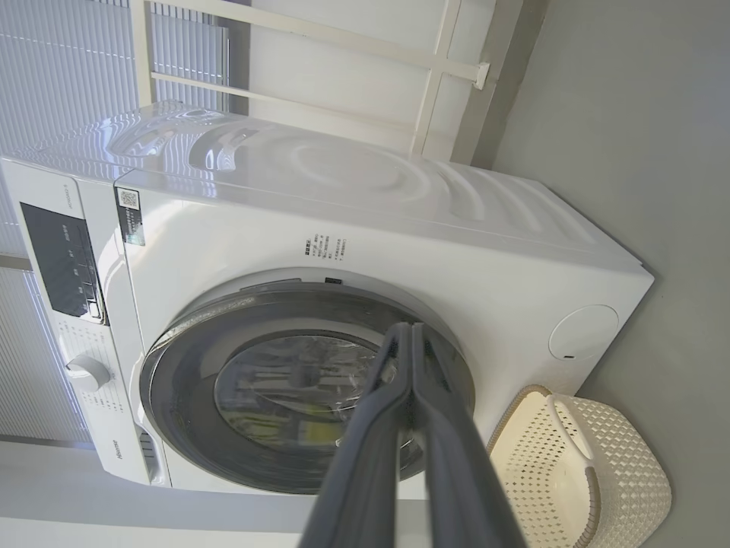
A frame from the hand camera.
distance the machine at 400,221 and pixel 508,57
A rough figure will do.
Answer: 33 inches.
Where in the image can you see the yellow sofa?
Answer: I can't spot any yellow sofa.
